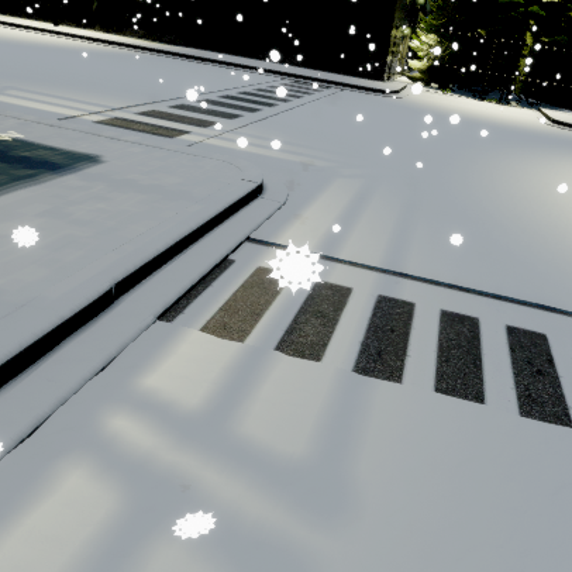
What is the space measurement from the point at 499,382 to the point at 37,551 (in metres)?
3.38

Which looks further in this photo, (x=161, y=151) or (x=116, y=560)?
(x=161, y=151)

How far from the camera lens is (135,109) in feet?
38.9

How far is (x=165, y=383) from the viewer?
3.52 m

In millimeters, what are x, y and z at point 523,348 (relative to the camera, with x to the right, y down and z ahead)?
(2368, 622, 4203)

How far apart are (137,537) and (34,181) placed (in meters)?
5.05

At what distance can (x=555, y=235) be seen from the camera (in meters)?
6.88

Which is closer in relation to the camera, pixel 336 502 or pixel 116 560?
pixel 116 560

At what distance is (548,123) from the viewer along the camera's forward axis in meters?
18.9

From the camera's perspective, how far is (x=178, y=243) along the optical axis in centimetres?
507

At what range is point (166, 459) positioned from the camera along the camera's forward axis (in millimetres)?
2972

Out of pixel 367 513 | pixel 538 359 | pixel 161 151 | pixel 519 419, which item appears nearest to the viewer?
pixel 367 513

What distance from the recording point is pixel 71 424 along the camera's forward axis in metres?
3.17

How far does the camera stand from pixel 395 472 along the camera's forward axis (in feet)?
9.57

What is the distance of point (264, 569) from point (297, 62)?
26587mm

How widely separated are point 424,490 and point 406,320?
1.98 metres

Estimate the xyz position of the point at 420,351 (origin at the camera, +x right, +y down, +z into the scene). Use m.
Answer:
(1.27, 0.61, 4.08)

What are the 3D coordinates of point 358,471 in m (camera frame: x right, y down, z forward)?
(0.49, 1.20, 2.91)

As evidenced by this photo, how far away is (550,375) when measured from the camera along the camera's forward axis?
152 inches

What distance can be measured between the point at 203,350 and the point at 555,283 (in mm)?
4446

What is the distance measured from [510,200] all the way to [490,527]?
7.29 m

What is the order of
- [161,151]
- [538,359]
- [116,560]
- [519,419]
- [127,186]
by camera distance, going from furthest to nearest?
[161,151] → [127,186] → [538,359] → [519,419] → [116,560]
